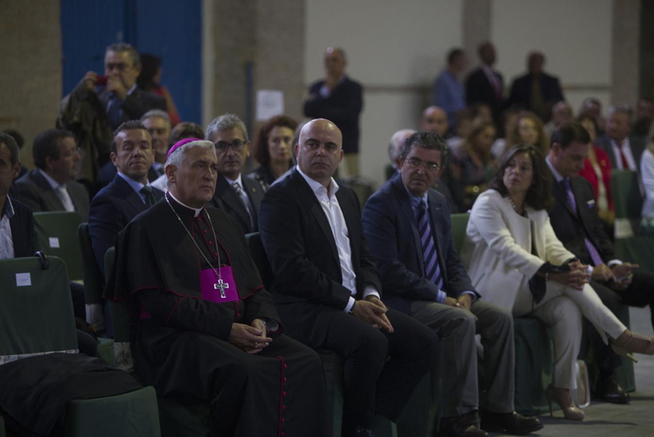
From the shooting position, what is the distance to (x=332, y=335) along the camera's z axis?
745 centimetres

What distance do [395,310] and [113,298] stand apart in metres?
1.65

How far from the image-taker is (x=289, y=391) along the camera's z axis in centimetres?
677

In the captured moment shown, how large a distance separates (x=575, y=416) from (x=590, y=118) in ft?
24.1

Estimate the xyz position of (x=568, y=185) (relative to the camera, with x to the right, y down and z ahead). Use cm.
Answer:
(134, -18, 1035)

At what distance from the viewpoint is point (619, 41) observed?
81.7 ft

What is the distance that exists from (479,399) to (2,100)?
19.6 feet

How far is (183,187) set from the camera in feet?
23.6

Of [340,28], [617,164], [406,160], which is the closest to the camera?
[406,160]

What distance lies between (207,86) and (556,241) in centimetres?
790

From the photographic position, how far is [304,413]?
6812 millimetres

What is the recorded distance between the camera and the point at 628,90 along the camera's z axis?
25093 mm

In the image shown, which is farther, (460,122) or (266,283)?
(460,122)

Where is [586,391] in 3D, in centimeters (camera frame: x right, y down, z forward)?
(130, 87, 938)

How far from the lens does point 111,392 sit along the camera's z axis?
620 cm

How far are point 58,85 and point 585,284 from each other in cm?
589

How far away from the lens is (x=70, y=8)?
14.9 meters

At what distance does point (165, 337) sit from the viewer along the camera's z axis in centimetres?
676

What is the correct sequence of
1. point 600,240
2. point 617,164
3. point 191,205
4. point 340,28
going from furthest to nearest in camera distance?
point 340,28 → point 617,164 → point 600,240 → point 191,205

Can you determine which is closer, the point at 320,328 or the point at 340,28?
the point at 320,328

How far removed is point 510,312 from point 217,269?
2.08m

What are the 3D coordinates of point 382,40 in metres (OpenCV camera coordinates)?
(0.58, -1.86, 19.57)

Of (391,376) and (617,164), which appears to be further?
(617,164)
